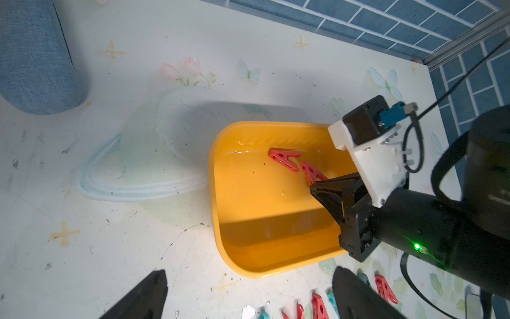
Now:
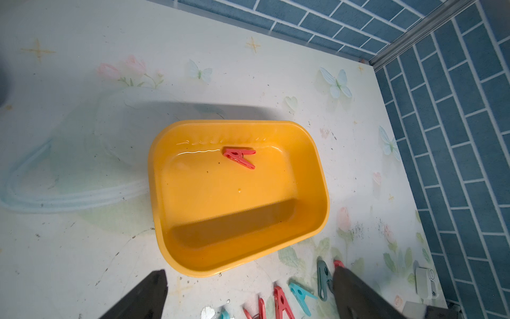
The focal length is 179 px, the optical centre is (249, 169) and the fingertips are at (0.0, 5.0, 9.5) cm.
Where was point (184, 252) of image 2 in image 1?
[232, 249]
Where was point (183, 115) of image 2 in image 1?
[233, 115]
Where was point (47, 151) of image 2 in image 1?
[117, 144]
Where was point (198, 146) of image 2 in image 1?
[246, 146]
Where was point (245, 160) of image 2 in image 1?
[290, 162]
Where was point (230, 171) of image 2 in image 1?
[275, 173]
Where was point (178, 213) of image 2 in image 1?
[226, 210]
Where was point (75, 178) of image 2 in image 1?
[138, 171]
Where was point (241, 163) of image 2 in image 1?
[286, 166]
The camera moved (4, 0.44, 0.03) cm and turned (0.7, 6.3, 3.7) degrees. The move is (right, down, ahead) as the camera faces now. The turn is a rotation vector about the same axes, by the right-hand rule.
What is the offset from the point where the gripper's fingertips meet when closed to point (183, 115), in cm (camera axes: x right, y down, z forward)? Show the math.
Match in image 1: (233, 115)
Lens distortion: small
Without the rotation = (233, 115) rotated by (-0.7, -6.3, -3.7) degrees = (210, 118)
Disparity in x = 210 - 183 = 27 px
Pixels from centre = 210 - 249 = -39 px
Depth = (focal length * move right - pixels from centre * move ahead) / disparity = (179 * 4 - (-39) * 0.03) / 27 = (716 - (-1.17)) / 27 = 717.17 / 27 = 26.6 cm
Right of the camera ≈ -9.8 cm
Down from the camera ≈ -7.5 cm
Offset = (right, down, depth) - fingertips = (-9.8, -7.5, 26.6) - (0.0, 5.0, 9.5) = (-9.8, -12.5, 17.1) cm
If I closed now, would that point be between the fingertips? no
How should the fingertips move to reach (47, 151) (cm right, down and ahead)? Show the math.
Match in image 1: (117, 144)
Lens distortion: small
Without the rotation = (117, 144) rotated by (-0.7, -6.3, -3.7) degrees = (83, 154)
Disparity in x = 83 - 47 = 36 px
Pixels from centre = 83 - 249 = -166 px
Depth = (focal length * move right - pixels from centre * move ahead) / disparity = (179 * 4 - (-166) * 0.03) / 36 = (716 - (-4.98)) / 36 = 720.98 / 36 = 20.0 cm
Right of the camera = (x - centre x) * depth / focal length = (47 - 249) * 20.0 / 179 = -22.6 cm
Down from the camera = (y - centre y) * depth / focal length = (151 - 169) * 20.0 / 179 = -2.0 cm
Offset = (right, down, depth) - fingertips = (-22.6, -2.0, 20.0) - (0.0, 5.0, 9.5) = (-22.6, -7.0, 10.5) cm
If I closed now, would that point be between the fingertips? no
